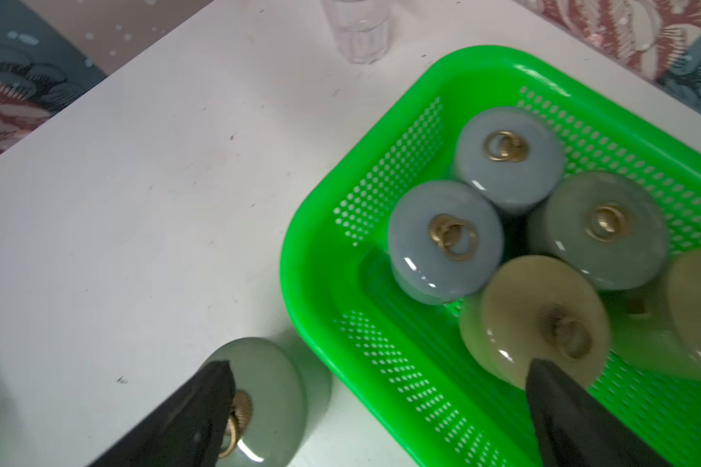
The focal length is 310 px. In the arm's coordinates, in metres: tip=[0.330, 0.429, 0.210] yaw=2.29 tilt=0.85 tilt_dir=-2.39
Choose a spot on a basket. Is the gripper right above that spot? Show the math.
Basket: pixel (693, 413)
Going straight down, the gripper lands at: (383, 354)
Error right in the picture: about 0.248 m
Error up in the picture: about -0.040 m
Picture right, in the arm's axes = (cos(yaw), sin(yaw)) = (cos(2.29), sin(2.29)) = (-0.659, 0.752)
Picture up, in the arm's axes = (-sin(yaw), cos(yaw)) = (-0.752, -0.659)
Move = error right * picture right + error up * picture up = 0.248 * (-0.659, 0.752) + (-0.040) * (-0.752, -0.659) = (-0.133, 0.213) m
Goal = tip + move = (0.330, 0.429) + (-0.133, 0.213) = (0.197, 0.642) m
Length of the move = sqrt((-0.133)^2 + 0.213^2) = 0.251 m
Lined up (within 0.02 m)? 0.251 >= 0.02, so no
